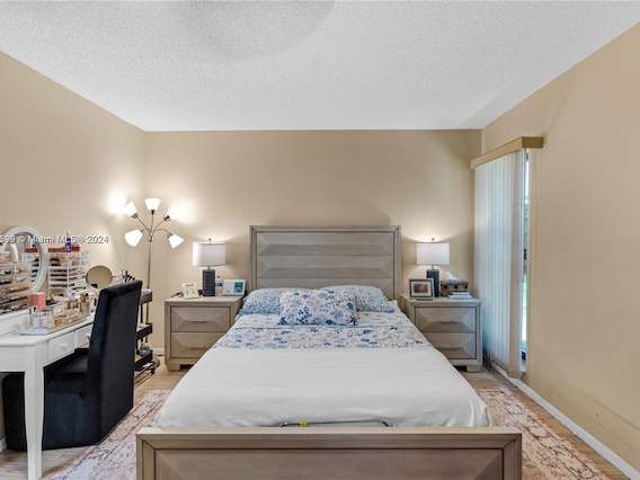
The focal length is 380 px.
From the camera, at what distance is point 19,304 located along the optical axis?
7.98ft

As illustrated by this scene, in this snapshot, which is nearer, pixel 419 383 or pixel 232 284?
pixel 419 383

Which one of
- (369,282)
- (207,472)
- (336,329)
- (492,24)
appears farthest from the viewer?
(369,282)

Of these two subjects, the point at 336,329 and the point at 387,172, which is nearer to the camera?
the point at 336,329

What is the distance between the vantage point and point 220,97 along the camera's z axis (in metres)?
3.19

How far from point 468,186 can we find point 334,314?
2203 mm

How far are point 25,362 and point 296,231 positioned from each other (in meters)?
2.53

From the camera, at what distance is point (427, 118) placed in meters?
3.76

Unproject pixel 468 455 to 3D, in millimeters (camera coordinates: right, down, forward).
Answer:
(638, 929, 1618)

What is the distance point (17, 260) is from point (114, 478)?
5.03 ft

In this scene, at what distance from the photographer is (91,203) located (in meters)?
3.42

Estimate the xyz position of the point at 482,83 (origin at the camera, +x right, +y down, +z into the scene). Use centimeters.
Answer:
(125, -120, 289)

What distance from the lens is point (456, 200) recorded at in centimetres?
417

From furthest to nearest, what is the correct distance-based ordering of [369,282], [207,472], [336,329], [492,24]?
[369,282], [336,329], [492,24], [207,472]

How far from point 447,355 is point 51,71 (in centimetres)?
407

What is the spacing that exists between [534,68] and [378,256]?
7.10 ft

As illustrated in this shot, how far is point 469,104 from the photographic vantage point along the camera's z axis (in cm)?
334

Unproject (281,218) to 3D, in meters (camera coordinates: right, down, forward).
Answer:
(-0.43, -0.24, 4.21)

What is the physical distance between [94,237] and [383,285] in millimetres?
2844

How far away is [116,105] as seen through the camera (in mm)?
3412

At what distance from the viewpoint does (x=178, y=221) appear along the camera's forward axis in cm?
428

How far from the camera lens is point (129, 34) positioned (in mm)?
2178

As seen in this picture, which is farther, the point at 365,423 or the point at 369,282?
the point at 369,282
